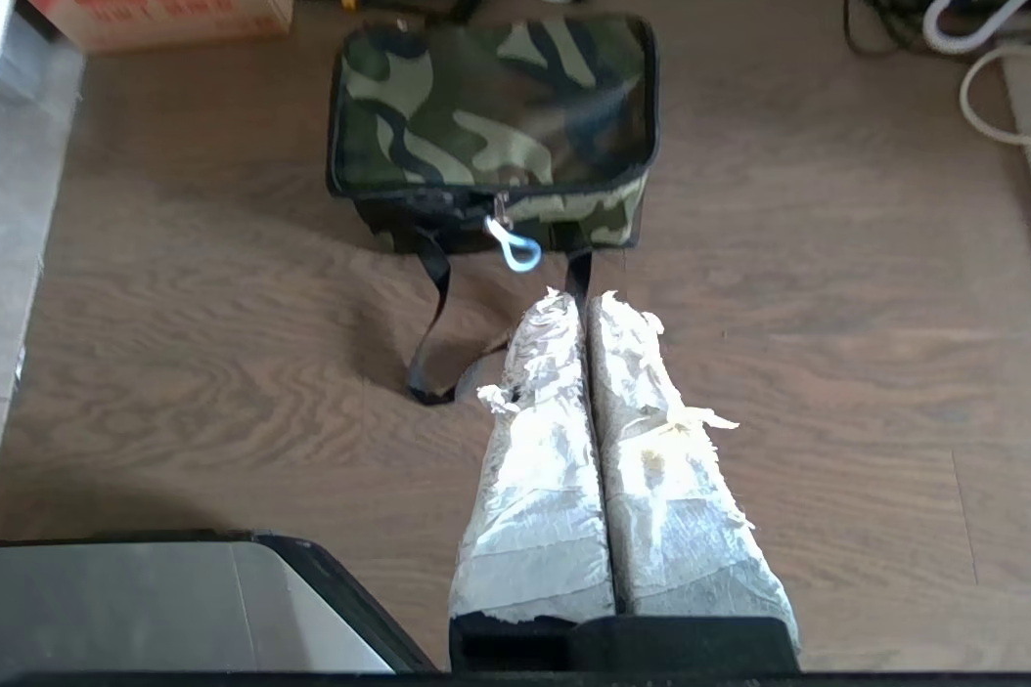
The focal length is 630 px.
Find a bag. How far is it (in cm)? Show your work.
Pixel: (496, 122)
Opposite edges: (359, 215), (642, 201)
Size in the image = √((642 − 359)² + (215 − 201)²) = 283 px
True size ≈ 27.9 cm
Depth = focal length × true size / size in the image = 630 × 27.9 / 283 = 62.1 cm
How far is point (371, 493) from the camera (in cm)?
67.7
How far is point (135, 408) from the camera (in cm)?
73.1
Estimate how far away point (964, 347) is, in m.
0.653
